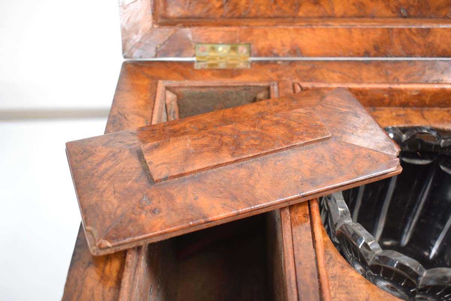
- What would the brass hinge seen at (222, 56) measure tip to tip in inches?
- That's around 1.2 inches.
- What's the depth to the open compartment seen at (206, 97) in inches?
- It's about 14.9 inches away.
